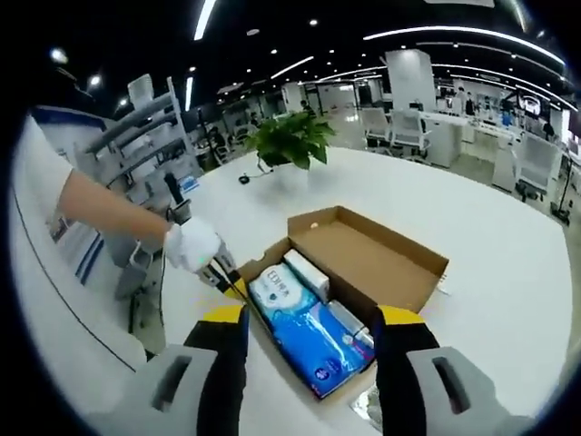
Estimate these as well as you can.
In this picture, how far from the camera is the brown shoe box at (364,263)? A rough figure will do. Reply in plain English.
The range from the camera to the brown shoe box at (364,263) is 0.33 m.

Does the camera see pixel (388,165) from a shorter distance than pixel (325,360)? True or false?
false

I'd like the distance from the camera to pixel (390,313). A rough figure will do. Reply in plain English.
Pixel (390,313) appears at a camera distance of 0.09 m.

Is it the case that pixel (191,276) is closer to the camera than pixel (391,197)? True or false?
true

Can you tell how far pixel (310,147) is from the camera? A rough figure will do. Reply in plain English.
The range from the camera to pixel (310,147) is 0.70 m.

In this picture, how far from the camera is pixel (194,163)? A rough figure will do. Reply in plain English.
From the lens, pixel (194,163) is about 2.18 m away.

